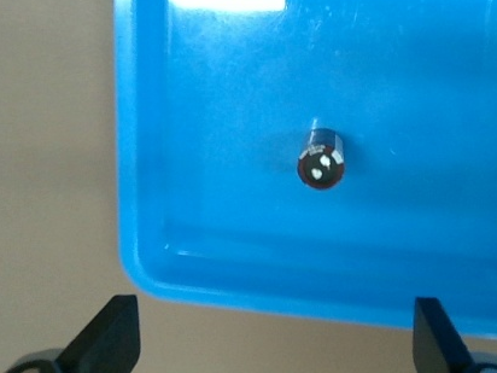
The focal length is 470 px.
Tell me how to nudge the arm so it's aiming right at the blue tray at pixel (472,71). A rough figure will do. Right 12 cm, up 10 cm
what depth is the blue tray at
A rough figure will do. Roughly 32 cm
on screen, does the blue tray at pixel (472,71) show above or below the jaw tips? Above
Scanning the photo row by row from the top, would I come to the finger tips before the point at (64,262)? No
